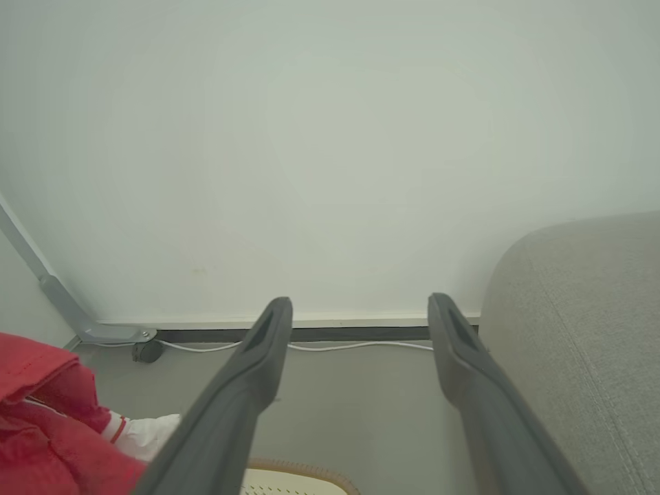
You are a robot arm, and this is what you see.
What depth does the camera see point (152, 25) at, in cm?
53.3
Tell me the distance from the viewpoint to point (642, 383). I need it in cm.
20.3
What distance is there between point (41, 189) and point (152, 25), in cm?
43.4
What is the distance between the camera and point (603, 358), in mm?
233
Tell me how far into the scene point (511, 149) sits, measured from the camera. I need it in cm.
51.4
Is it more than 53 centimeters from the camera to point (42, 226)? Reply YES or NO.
YES.
